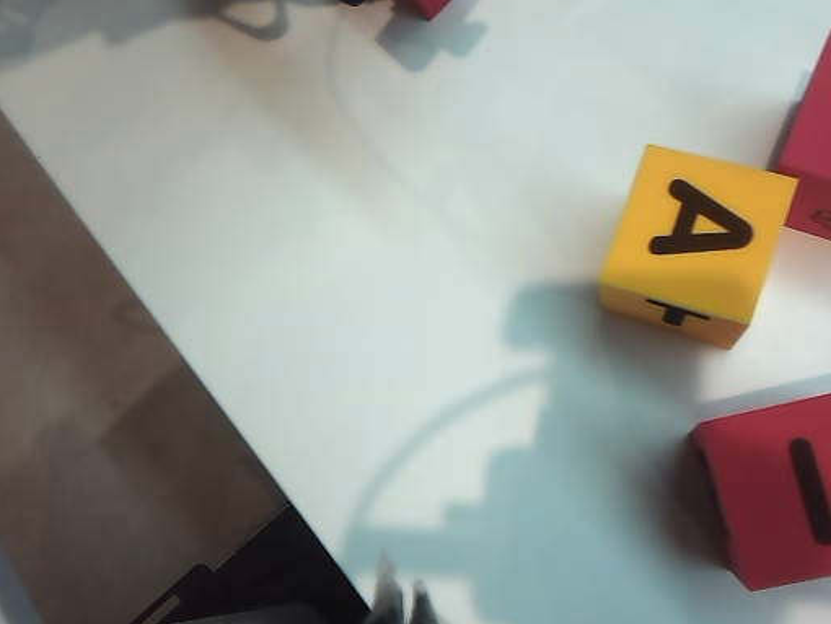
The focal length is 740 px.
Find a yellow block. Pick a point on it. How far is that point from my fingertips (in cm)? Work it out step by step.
Where the fingertips would meet: pixel (406, 611), depth: about 9.6 cm
Yellow block: pixel (703, 219), depth: about 24.0 cm
Ahead = object depth - fingertip depth = 24.0 - 9.6 = 14.4 cm
Right of the fingertips: about 8.3 cm
Down from the fingertips: about -7.1 cm
Distance = sqrt(ahead^2 + right^2 + down^2) = sqrt(14.4^2 + 8.3^2 + (-7.1)^2) = 18.1 cm
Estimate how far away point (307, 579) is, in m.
0.92
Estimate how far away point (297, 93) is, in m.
0.34
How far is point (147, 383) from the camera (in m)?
1.22
